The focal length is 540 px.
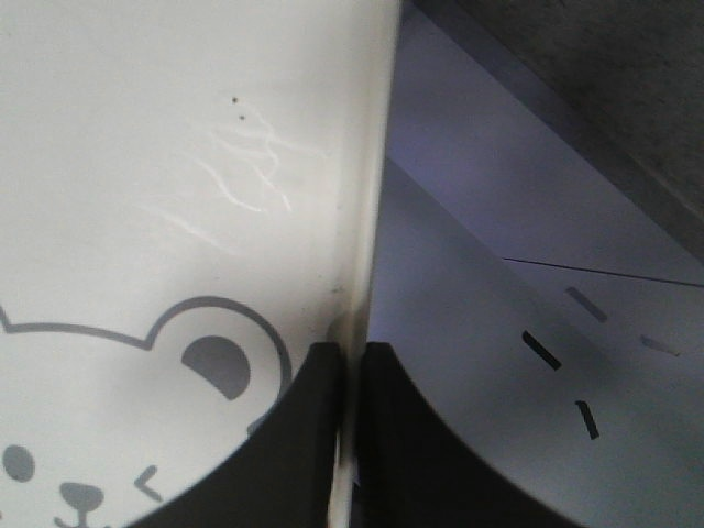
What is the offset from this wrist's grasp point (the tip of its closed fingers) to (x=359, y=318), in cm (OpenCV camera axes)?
(0.1, -1.4, 0.2)

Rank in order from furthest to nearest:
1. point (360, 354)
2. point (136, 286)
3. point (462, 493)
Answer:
1. point (136, 286)
2. point (360, 354)
3. point (462, 493)

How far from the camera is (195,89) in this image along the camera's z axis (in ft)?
0.411

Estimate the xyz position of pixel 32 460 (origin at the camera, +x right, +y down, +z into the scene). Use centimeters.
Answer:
(-8.2, 5.5, 14.1)

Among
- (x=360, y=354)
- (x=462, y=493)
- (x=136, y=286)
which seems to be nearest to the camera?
(x=462, y=493)

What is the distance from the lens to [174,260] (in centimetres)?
13.1

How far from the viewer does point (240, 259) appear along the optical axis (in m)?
0.131

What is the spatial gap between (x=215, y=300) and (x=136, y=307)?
1.9 cm

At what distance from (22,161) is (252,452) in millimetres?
98

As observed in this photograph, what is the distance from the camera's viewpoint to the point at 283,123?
12.7 cm

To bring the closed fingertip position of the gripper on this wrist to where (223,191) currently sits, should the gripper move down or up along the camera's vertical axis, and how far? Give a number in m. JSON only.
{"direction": "up", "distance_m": 0.043}

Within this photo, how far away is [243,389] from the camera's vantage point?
13.4 centimetres

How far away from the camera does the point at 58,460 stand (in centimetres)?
14.1

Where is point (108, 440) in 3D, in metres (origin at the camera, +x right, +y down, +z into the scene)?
(-0.062, 0.049, 0.139)

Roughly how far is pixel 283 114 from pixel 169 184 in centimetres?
3.1

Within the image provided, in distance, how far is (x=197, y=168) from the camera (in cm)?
12.9

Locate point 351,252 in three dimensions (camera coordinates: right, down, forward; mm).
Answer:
(0, 2, 128)

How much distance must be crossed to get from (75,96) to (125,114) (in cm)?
1.3

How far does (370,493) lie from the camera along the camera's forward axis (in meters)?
0.091

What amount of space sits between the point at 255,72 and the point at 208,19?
0.58 inches

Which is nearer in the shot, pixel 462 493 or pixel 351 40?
pixel 462 493

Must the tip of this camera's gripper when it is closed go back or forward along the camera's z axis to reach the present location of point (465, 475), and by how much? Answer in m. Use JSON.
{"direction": "back", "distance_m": 0.050}

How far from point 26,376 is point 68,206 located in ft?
0.147

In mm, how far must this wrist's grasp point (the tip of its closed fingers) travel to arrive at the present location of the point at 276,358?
23

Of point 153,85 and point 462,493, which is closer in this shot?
point 462,493

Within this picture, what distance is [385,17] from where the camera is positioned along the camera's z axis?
11.7 centimetres
